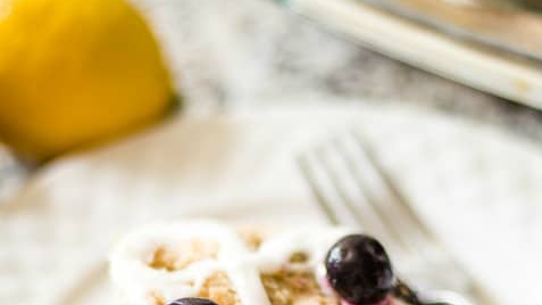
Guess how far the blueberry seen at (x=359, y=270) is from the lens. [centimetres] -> 38.3 centimeters
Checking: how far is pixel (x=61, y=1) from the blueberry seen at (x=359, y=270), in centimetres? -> 12.7 centimeters
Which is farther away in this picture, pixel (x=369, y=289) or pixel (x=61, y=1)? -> pixel (x=61, y=1)
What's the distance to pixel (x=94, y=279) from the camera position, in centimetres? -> 42.6 centimeters
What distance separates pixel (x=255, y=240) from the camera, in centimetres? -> 40.4 centimeters
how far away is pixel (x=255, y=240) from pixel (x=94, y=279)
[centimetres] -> 4.8 centimeters
